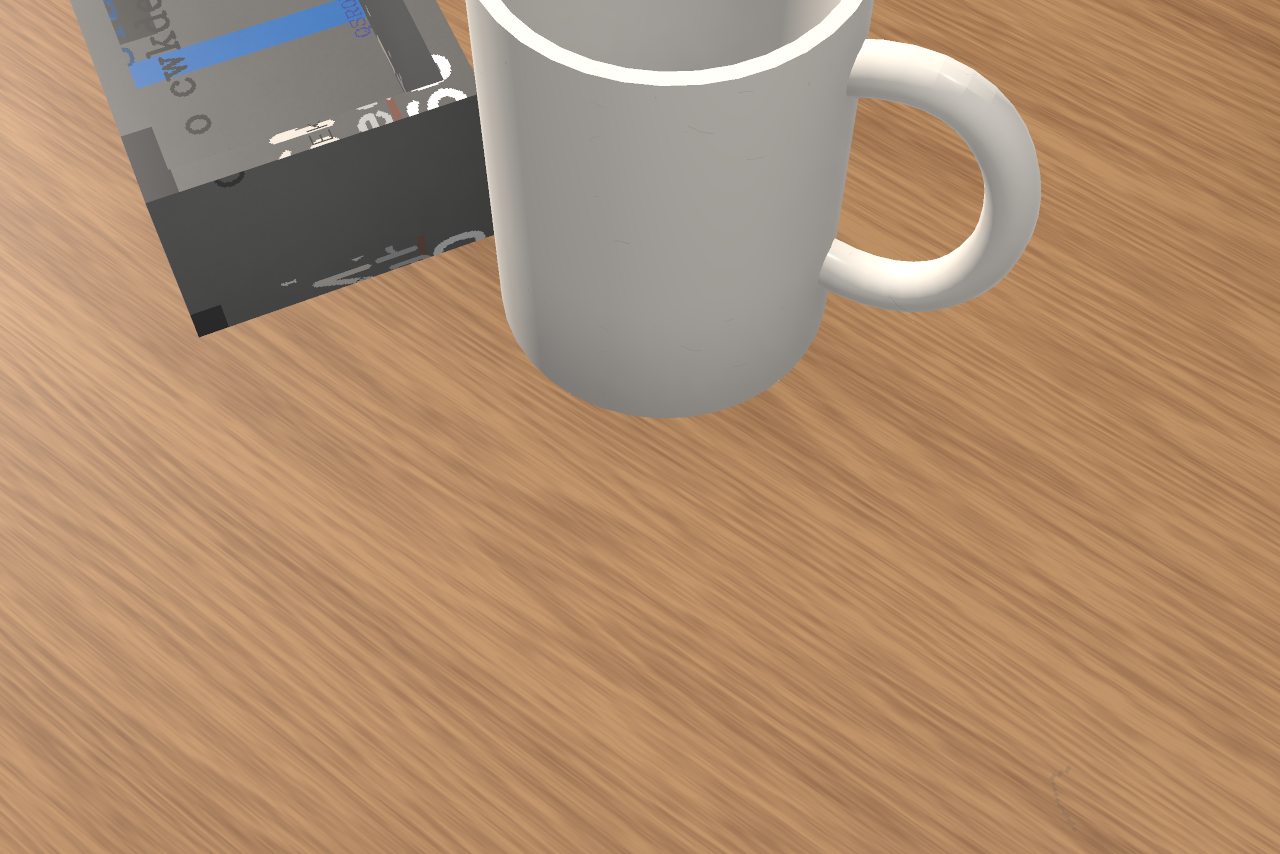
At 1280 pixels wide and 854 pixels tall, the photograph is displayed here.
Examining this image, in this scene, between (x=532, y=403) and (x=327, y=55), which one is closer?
(x=532, y=403)

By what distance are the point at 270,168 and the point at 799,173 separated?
0.343 feet

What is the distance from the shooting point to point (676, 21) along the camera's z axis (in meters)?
0.345

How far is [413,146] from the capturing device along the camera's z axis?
33.9 cm

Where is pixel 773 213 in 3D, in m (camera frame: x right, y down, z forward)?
(0.024, -0.038, 0.299)

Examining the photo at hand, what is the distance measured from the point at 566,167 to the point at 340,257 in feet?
0.284

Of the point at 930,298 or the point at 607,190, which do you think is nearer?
the point at 607,190

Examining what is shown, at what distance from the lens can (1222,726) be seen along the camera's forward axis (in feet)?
1.028

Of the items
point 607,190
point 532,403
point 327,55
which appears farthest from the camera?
point 327,55

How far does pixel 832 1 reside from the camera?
311mm

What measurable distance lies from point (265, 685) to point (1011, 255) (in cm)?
16.0

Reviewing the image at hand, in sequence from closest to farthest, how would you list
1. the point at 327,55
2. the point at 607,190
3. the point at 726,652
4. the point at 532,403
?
the point at 607,190 < the point at 726,652 < the point at 532,403 < the point at 327,55

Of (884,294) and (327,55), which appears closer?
(884,294)

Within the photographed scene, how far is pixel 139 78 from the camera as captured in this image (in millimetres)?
393

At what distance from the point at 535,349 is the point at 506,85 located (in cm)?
7.8

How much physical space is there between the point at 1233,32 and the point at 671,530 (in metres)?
0.191

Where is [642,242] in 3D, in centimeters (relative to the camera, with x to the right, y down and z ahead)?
(0.0, -3.3, 29.8)

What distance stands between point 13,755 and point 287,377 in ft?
0.304

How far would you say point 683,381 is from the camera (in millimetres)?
337

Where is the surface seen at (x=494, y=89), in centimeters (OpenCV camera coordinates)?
(-2.5, -5.8, 28.9)

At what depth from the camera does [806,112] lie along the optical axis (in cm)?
28.1

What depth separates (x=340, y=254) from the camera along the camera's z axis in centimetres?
35.6

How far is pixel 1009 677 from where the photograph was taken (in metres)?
0.318
